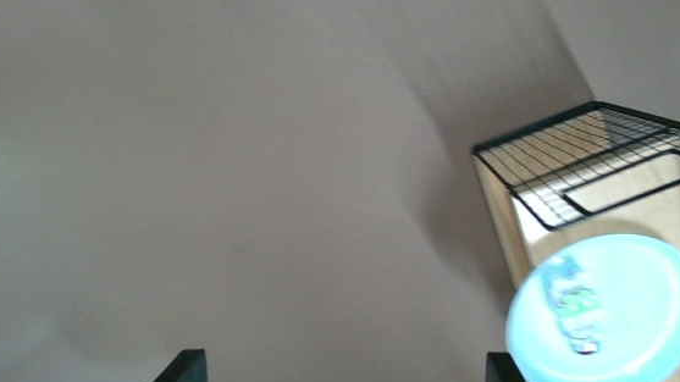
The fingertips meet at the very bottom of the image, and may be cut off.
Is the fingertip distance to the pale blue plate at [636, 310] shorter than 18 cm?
no

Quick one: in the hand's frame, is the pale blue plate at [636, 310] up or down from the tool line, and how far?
down 7.2 cm

